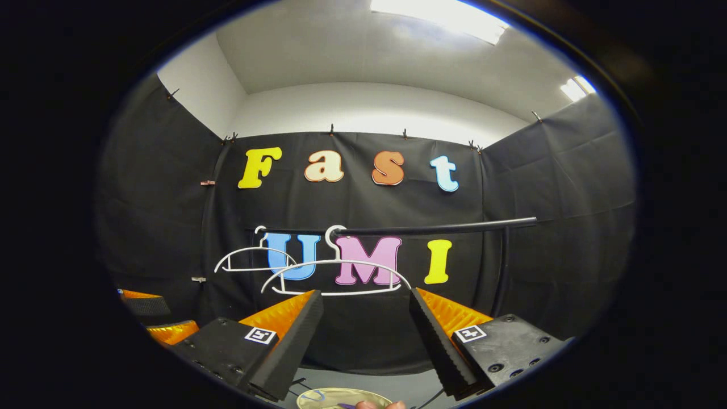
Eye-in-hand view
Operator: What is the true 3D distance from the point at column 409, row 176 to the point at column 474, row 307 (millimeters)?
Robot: 1065 millimeters
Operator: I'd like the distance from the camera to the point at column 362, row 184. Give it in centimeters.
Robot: Depth: 97.3 centimeters.
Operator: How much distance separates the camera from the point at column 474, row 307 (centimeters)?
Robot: About 87.1 centimeters from the camera.
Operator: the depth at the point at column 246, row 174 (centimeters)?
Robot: It's about 90.1 centimeters away.
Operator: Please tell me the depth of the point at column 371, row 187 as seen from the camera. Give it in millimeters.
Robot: Depth: 975 millimeters.
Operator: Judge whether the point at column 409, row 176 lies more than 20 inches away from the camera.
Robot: Yes.
